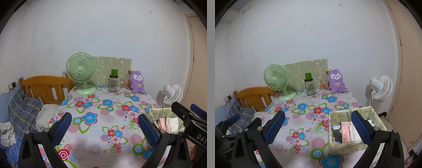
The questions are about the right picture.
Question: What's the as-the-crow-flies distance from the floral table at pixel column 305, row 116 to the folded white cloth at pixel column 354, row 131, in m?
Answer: 0.299 m

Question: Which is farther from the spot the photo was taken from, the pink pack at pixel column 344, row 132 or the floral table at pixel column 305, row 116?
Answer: the floral table

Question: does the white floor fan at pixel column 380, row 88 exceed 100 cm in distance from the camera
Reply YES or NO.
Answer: NO

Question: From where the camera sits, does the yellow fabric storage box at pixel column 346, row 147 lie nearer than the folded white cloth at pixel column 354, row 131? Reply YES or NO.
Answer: YES

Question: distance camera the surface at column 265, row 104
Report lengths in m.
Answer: 0.855 m

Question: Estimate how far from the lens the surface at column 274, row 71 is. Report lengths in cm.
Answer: 50.7 cm

